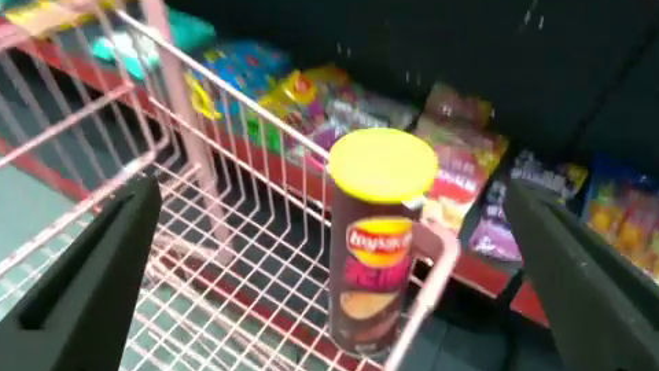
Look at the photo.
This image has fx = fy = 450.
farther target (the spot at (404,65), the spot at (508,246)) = spot at (404,65)
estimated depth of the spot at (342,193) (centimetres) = 29
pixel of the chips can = (375,248)
